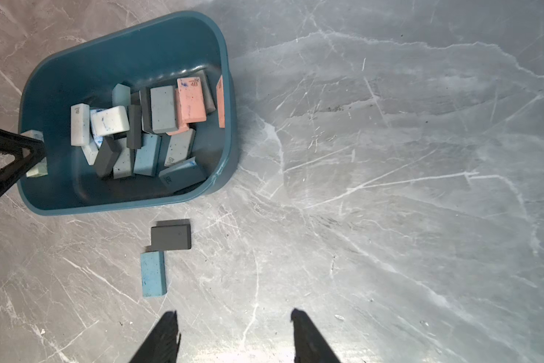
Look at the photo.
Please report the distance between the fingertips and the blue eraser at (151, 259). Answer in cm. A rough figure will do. 20 cm
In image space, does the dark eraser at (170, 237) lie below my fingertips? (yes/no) No
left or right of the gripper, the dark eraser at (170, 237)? Left
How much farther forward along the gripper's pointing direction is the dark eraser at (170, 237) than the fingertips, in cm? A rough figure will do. 15 cm
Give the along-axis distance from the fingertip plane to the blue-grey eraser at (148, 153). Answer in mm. 204 mm
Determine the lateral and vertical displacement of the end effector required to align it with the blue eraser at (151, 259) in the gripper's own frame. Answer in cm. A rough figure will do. 9 cm to the left; 10 cm down
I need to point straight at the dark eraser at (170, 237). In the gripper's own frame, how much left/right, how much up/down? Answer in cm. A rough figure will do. 7 cm to the left; 8 cm down
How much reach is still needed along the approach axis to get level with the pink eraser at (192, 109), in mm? 199 mm
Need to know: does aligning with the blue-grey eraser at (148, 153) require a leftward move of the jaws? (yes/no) Yes
